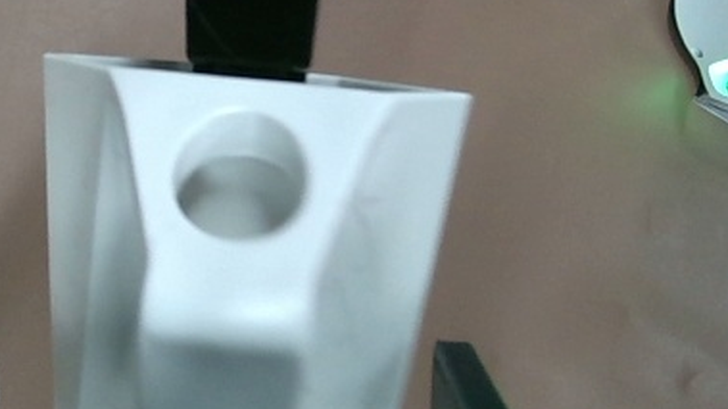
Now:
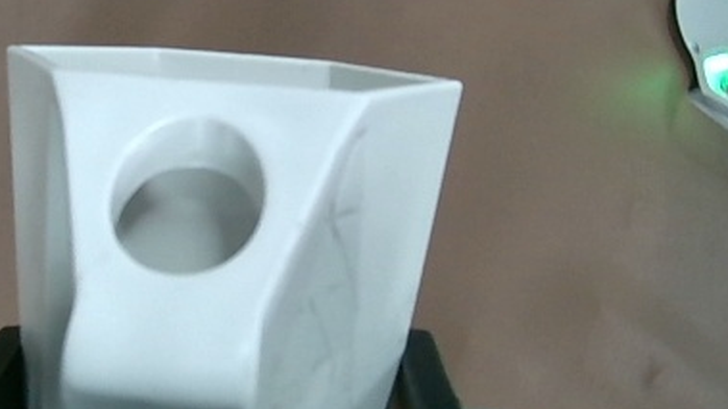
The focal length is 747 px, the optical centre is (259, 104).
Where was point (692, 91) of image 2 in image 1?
[699, 95]
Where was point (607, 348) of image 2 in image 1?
[639, 354]
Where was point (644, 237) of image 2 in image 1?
[666, 241]
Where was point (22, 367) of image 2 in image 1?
on the gripper
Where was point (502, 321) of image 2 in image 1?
[531, 333]
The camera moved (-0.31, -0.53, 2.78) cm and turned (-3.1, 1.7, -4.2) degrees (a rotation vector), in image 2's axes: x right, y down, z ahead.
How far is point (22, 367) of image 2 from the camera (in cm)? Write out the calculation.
Same point in image 1: it moves with the camera, so can't triangulate
Depth ≈ 14.6 cm
